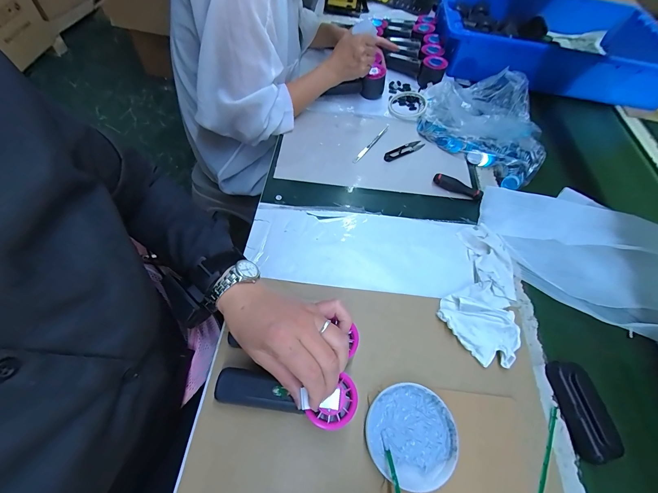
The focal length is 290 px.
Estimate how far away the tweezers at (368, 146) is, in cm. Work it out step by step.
Opposite edges: (389, 126), (353, 162)
Real span across the view ~ 10.6 cm
Apparent span = sqrt((389 - 353)**2 + (162 - 126)**2) = 51 px
Distance = focal length * real span / apparent span = 290 * 10.6 / 51 = 60.3 cm
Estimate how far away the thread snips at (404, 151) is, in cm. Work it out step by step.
Opposite edges: (383, 159), (423, 142)
Real span across the view ~ 8.9 cm
Apparent span = sqrt((423 - 383)**2 + (159 - 142)**2) = 43 px
Distance = focal length * real span / apparent span = 290 * 8.9 / 43 = 60.0 cm
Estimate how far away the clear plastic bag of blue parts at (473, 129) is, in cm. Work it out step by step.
Opposite edges: (416, 129), (540, 129)
Real span across the view ~ 25.5 cm
Apparent span = 540 - 416 = 124 px
Distance = focal length * real span / apparent span = 290 * 25.5 / 124 = 59.6 cm
